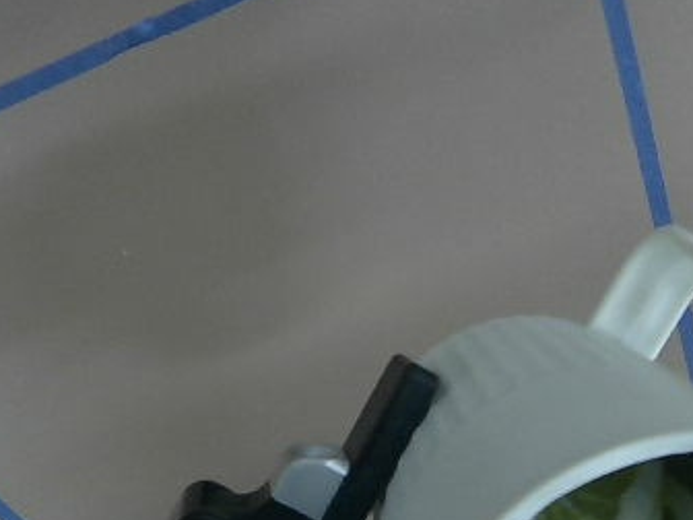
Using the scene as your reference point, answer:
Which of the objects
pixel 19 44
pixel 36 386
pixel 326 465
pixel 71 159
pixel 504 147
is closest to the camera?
pixel 326 465

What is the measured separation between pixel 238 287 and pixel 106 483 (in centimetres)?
15.4

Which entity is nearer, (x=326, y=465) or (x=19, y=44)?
(x=326, y=465)

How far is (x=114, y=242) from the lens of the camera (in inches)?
17.46

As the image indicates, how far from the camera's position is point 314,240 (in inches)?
18.31

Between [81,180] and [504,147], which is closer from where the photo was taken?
[81,180]

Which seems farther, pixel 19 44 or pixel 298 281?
pixel 298 281

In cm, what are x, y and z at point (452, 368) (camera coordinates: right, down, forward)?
(2.3, 2.4, 21.3)

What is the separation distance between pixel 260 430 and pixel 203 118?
0.663 feet

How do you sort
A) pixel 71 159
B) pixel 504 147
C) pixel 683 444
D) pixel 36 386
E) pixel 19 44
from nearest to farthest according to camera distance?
pixel 683 444
pixel 19 44
pixel 71 159
pixel 504 147
pixel 36 386

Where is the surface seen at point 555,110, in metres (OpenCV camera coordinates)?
(0.098, -0.070, 0.445)

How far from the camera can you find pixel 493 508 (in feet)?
0.56

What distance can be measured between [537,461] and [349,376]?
0.36m

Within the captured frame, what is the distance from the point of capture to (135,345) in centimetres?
48.5

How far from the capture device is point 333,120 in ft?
1.40

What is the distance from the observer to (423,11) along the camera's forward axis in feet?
1.31

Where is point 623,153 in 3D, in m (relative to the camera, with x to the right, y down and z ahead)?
(0.136, -0.052, 0.469)

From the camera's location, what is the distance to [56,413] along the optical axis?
1.649 ft

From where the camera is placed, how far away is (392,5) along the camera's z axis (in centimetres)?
39.6

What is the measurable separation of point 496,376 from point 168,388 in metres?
0.33

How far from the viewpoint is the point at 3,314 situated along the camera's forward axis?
0.46 m

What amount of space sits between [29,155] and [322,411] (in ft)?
0.73

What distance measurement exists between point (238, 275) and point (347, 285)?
0.06 metres
